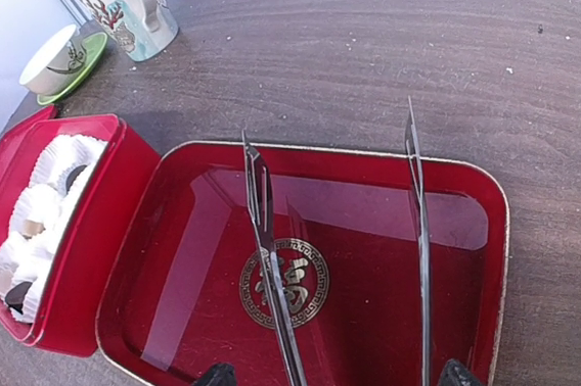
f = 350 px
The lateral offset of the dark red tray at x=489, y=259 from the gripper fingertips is 86 mm to the right.
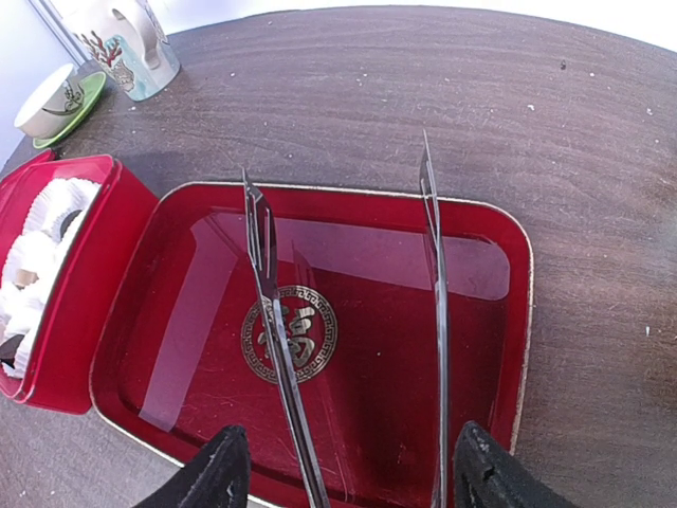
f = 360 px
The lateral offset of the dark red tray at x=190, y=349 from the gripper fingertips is 93 mm to the left.
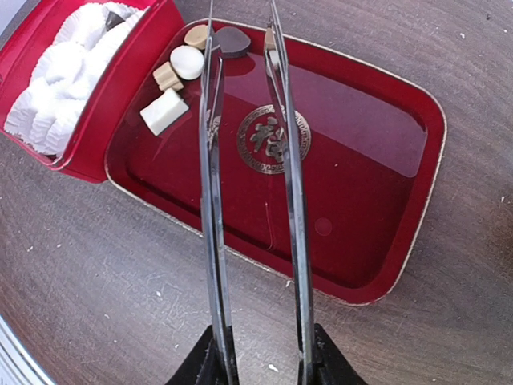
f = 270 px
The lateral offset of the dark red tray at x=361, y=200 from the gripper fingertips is 69 mm to the right.
